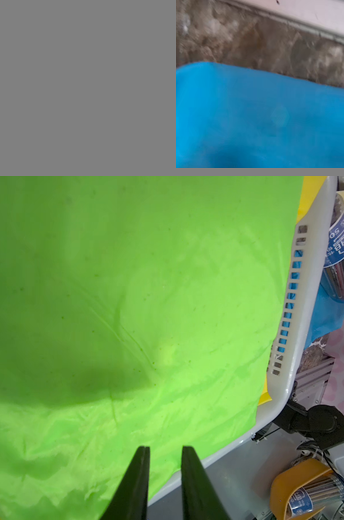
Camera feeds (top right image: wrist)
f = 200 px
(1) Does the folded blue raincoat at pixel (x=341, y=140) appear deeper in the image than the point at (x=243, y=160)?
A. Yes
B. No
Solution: B.
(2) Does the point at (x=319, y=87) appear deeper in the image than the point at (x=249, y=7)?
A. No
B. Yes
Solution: A.
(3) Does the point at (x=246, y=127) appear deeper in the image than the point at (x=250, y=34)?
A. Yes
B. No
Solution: B.
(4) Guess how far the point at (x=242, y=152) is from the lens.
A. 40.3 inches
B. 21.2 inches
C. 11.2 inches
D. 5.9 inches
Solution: D.
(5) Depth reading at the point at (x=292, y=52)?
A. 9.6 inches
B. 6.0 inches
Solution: B.
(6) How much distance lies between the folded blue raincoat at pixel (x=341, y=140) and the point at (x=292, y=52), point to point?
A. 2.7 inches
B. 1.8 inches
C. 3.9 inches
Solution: A.
